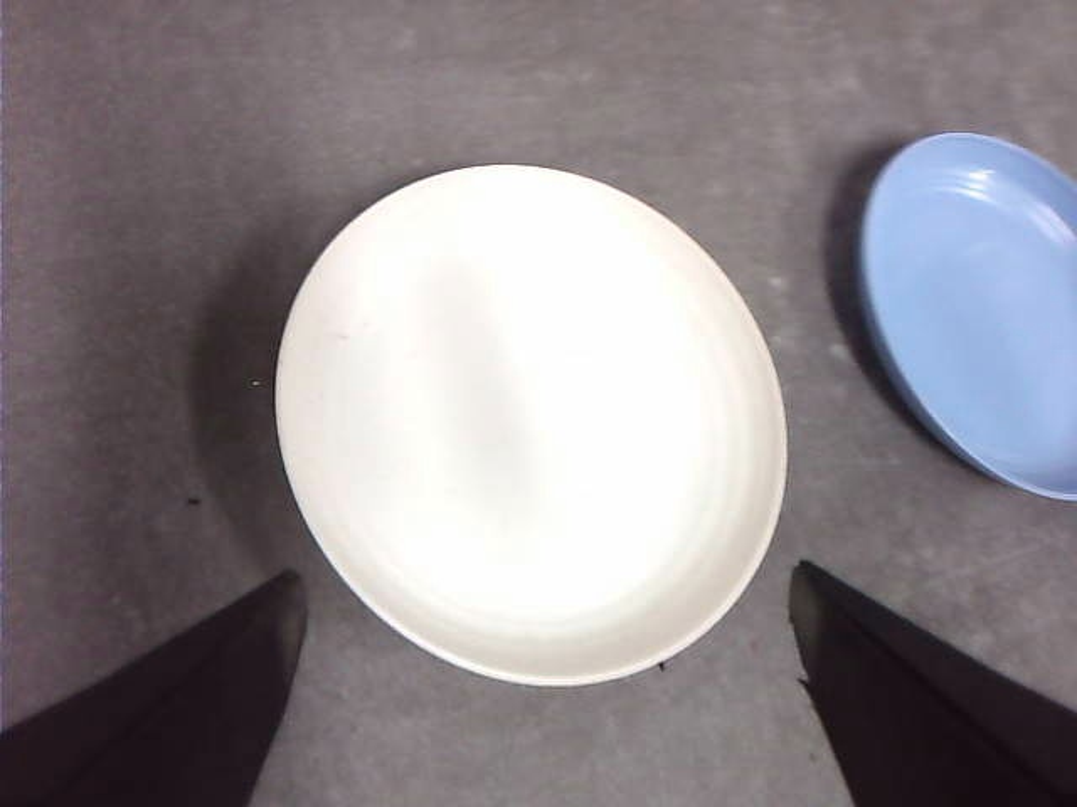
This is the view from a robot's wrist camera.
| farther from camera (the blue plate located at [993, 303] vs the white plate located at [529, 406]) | The blue plate |
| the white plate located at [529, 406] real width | 0.20 meters |
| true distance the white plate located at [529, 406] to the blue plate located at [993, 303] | 0.27 meters |
